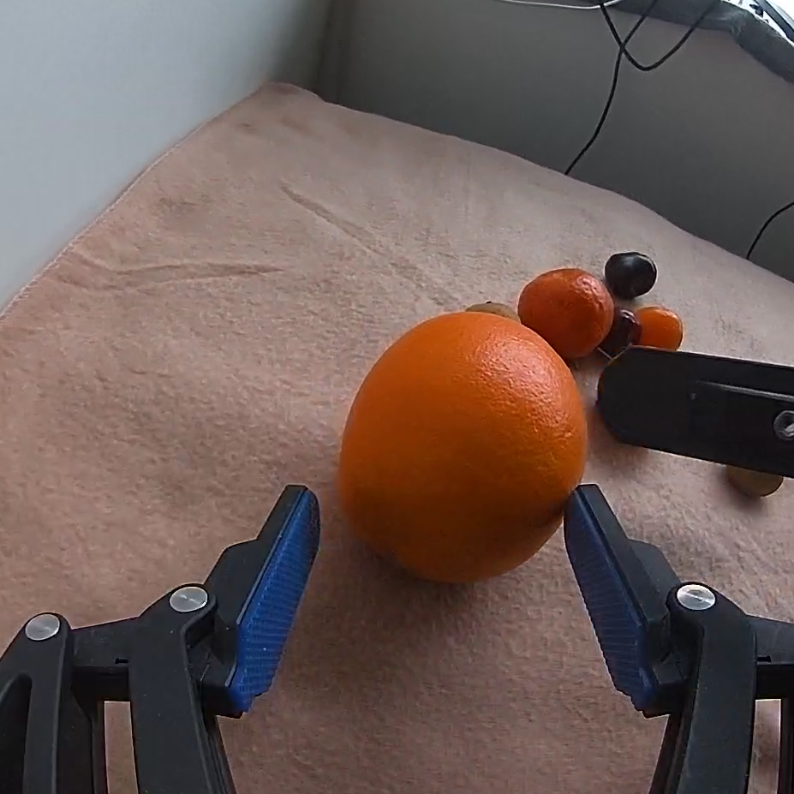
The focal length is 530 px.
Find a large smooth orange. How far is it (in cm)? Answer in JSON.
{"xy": [463, 438], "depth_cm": 10.9}
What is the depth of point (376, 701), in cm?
11.1
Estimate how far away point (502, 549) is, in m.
0.12
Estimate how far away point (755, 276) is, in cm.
37.1
